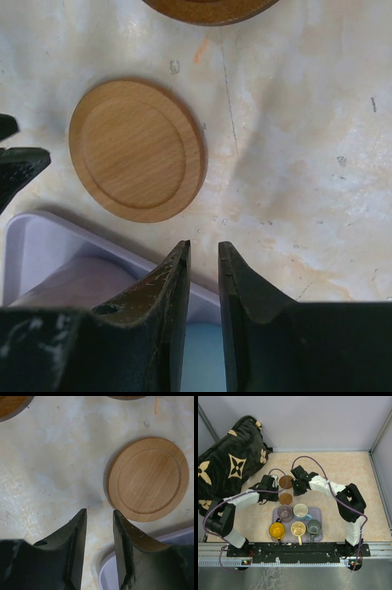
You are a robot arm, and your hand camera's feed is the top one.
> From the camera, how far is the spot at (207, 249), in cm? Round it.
~21 centimetres
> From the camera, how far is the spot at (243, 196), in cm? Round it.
~19 centimetres
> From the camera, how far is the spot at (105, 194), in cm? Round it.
~21 centimetres
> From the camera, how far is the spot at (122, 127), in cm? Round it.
~19 centimetres
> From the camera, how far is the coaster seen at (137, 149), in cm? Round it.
~20 centimetres
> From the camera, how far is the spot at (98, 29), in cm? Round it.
~18 centimetres
